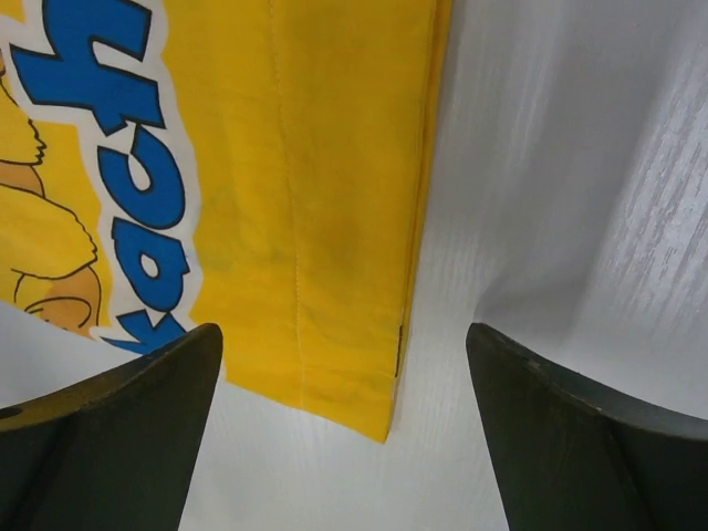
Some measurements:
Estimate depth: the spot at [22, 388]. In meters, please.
around 0.355 m

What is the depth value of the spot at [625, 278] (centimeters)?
around 12.1 cm

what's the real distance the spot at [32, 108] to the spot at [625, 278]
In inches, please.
around 8.9 in

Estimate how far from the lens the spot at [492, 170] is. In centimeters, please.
around 12.0 cm

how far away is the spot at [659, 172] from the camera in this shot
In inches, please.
around 4.1 in

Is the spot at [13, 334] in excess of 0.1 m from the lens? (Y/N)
Y

